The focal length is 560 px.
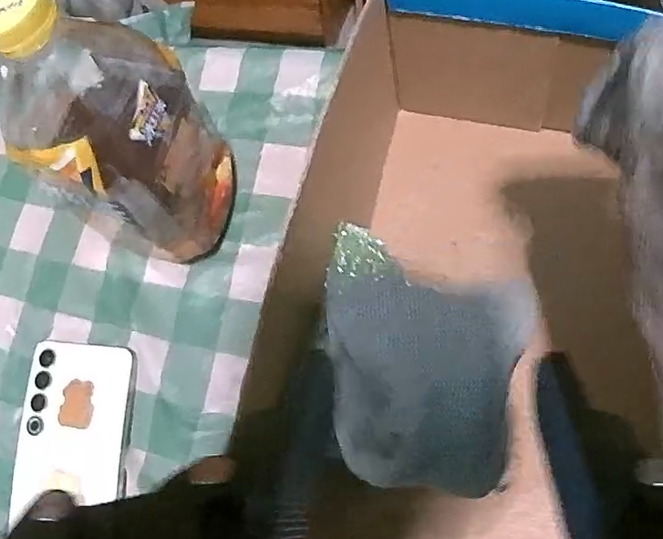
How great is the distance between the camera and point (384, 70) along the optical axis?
296mm

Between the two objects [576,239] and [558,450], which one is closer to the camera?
[558,450]

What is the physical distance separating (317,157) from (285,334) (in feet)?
0.232

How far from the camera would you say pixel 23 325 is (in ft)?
1.104

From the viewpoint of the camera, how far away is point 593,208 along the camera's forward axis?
0.988 feet

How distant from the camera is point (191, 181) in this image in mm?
279

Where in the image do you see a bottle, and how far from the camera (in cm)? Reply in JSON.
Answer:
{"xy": [116, 133], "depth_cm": 21.6}

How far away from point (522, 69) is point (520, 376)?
0.547 ft

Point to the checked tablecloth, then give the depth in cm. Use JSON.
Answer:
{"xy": [6, 261], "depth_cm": 35.4}

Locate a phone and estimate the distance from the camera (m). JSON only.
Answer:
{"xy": [75, 425], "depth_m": 0.300}

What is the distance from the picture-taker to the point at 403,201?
1.063 ft

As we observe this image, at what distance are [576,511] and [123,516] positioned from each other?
0.239ft

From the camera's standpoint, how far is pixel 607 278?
28.5 cm

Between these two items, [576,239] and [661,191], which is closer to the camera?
[661,191]

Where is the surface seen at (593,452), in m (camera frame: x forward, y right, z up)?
(0.078, 0.040, -0.030)

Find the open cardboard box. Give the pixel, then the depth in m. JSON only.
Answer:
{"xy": [471, 78], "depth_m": 0.299}

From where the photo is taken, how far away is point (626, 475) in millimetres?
72

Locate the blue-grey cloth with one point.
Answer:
(426, 388)

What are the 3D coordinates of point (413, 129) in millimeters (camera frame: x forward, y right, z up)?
(341, 51, 88)

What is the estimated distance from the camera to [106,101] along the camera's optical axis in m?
0.210

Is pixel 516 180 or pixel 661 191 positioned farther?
pixel 516 180

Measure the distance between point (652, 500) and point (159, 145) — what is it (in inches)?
8.97
